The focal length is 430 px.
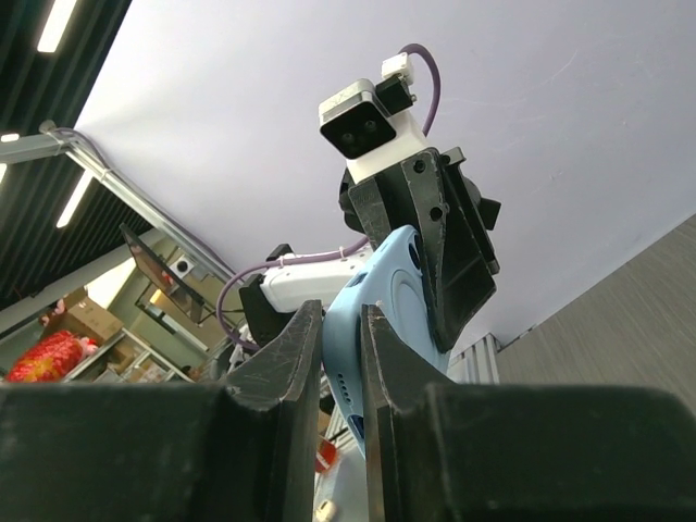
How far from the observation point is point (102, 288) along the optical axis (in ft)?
14.723

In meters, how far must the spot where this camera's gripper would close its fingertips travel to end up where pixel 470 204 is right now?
0.163

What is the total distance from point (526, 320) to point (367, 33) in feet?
2.006

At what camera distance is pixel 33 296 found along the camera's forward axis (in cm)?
392.4

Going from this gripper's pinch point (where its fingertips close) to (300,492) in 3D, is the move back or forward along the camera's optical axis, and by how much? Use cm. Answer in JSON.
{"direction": "back", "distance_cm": 7.5}

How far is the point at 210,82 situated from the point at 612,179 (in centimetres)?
72.4

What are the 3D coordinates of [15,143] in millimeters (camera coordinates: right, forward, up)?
(-588, 741, 207)

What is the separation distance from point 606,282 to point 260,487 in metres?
0.777

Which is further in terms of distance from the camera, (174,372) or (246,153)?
(174,372)

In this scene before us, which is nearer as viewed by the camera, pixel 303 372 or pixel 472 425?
pixel 472 425

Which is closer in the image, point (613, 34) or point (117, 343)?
point (613, 34)

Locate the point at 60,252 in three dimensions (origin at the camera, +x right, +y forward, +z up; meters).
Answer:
(-2.712, 3.952, 0.072)

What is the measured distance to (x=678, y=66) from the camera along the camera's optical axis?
63.0cm

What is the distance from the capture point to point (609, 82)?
655 millimetres

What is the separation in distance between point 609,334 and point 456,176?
1.591 ft

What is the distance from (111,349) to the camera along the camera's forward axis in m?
3.853

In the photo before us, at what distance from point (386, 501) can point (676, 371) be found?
573 mm

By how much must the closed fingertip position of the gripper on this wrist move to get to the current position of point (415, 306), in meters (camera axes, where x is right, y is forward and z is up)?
(0.036, 0.065, -0.005)

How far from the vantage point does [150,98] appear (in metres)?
0.809

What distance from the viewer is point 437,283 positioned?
0.761 ft

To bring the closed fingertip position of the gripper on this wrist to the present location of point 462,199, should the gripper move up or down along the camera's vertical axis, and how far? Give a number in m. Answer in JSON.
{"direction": "up", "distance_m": 0.058}

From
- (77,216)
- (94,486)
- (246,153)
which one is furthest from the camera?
(77,216)

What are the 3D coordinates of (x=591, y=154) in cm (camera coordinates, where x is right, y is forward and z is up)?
(40.1, 70.2, 17.6)

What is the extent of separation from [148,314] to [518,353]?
5079 mm

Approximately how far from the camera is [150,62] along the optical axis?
778 millimetres

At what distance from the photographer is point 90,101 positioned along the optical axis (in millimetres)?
840

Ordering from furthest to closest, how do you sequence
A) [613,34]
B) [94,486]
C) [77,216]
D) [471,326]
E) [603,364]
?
1. [77,216]
2. [471,326]
3. [613,34]
4. [603,364]
5. [94,486]
